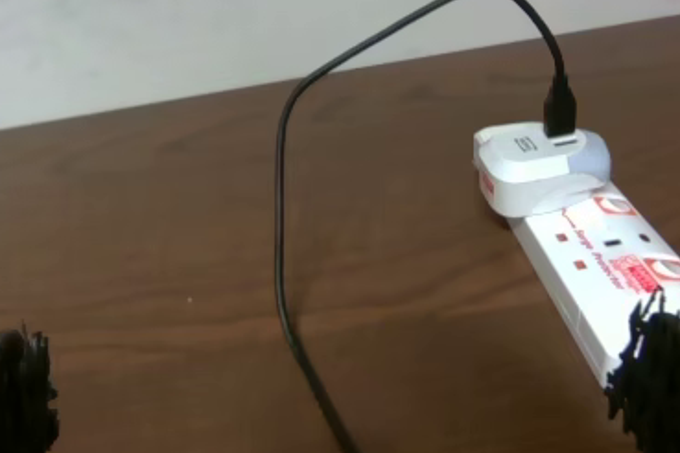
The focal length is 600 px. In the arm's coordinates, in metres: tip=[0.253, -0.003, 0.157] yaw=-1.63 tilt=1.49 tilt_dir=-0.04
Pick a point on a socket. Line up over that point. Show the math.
Socket: pixel (603, 256)
Spot straight below the gripper: below the picture
Error right in the picture ≈ 0.122 m
Error up in the picture ≈ 0.178 m
Picture right, in the arm's axes = (cos(yaw), sin(yaw)) = (cos(-1.63), sin(-1.63)) = (-0.059, -0.998)
Picture up, in the arm's axes = (-sin(yaw), cos(yaw)) = (0.998, -0.059)
Move = error right × picture right + error up × picture up = 0.122 × (-0.059, -0.998) + 0.178 × (0.998, -0.059) = (0.170, -0.132) m
Target = tip + move = (0.253, -0.003) + (0.170, -0.132) = (0.423, -0.135) m
Length of the move = √(0.170² + (-0.132)²) = 0.215 m
Lined up to begin with (within 0.02 m)? 0.215 ≥ 0.02, so no
